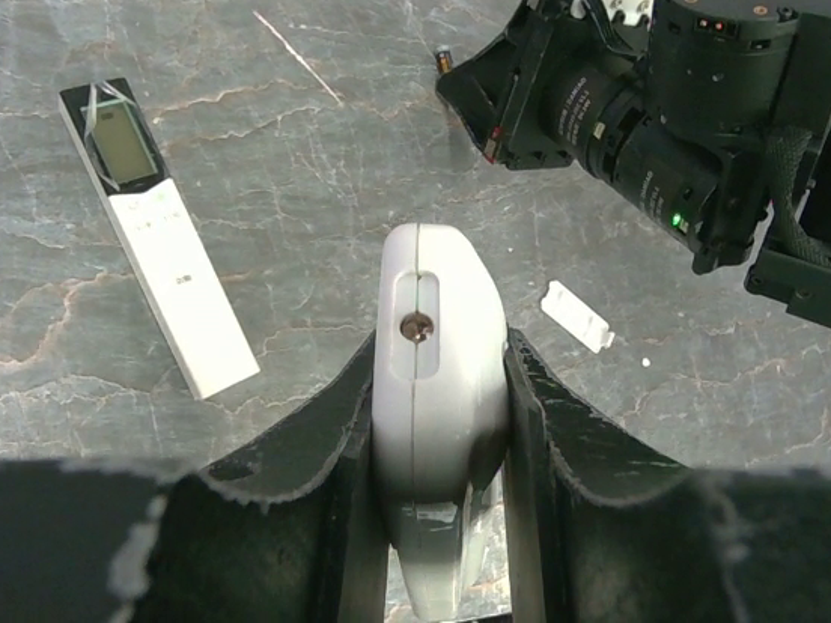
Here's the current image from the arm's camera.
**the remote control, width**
3.1 centimetres

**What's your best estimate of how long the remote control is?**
14.8 centimetres

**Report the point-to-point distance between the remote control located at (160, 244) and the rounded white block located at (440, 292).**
23.0 centimetres

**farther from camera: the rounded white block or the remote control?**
the remote control

